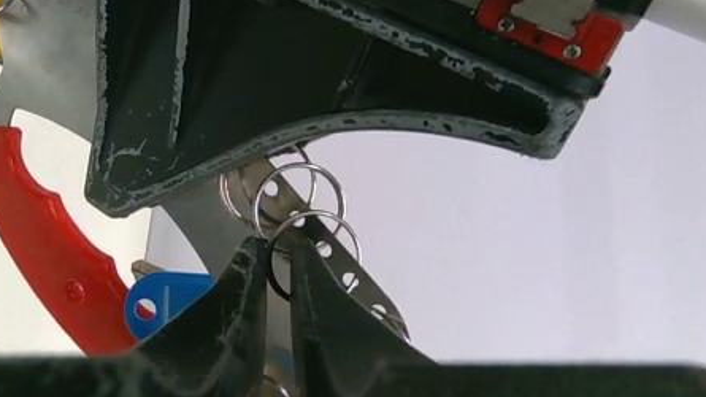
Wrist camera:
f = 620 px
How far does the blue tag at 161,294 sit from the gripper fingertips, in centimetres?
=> 4.3 cm
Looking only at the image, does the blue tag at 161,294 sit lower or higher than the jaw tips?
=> lower
